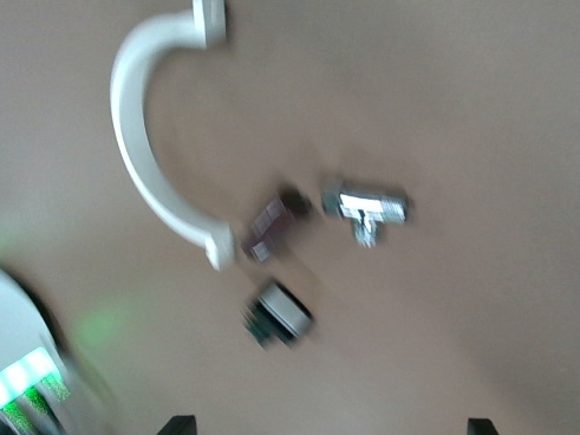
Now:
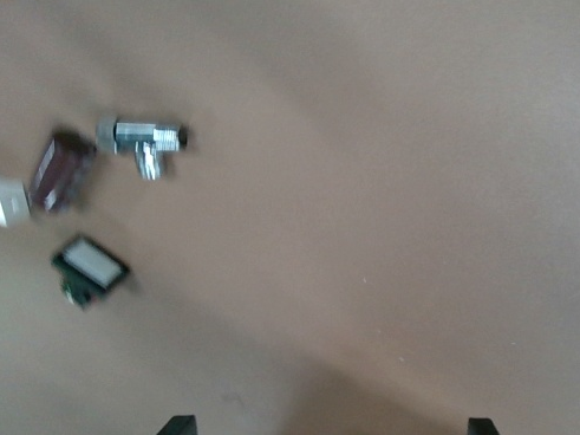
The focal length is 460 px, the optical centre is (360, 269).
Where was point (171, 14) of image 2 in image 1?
[423, 93]
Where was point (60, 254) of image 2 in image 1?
[256, 297]
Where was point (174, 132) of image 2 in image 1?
[399, 206]
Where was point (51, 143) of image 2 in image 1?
[274, 200]
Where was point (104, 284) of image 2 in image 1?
[294, 333]
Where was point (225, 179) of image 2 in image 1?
[437, 251]
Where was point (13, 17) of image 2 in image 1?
[266, 86]
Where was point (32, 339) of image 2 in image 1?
[206, 363]
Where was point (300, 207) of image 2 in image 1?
[512, 289]
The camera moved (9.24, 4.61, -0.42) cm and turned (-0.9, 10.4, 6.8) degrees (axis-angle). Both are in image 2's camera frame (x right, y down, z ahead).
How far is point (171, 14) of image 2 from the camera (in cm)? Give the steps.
Same point in image 1: (423, 93)
Lens distortion: small
With the camera's turn undone = (423, 93) rotated by (0.9, -10.4, -6.8) degrees = (318, 84)
Shift in x = 318 − 171 = 147 px
Pixels from centre = 318 − 360 = -42 px
Depth = (focal length × move right − pixels from centre × move ahead) / shift = (460 × 9.24 − (-42) × (-0.42)) / 147 = (4250.4 − 17.64) / 147 = 4232.76 / 147 = 28.8 cm
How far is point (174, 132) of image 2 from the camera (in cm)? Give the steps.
Same point in image 1: (399, 206)
Lens distortion: small
With the camera's turn undone = (399, 206) rotated by (0.9, -10.4, -6.8) degrees = (307, 199)
Shift in x = 307 − 174 = 133 px
Pixels from centre = 307 − 360 = -53 px
Depth = (focal length × move right − pixels from centre × move ahead) / shift = (460 × 9.24 − (-53) × (-0.42)) / 133 = (4250.4 − 22.26) / 133 = 4228.14 / 133 = 31.8 cm
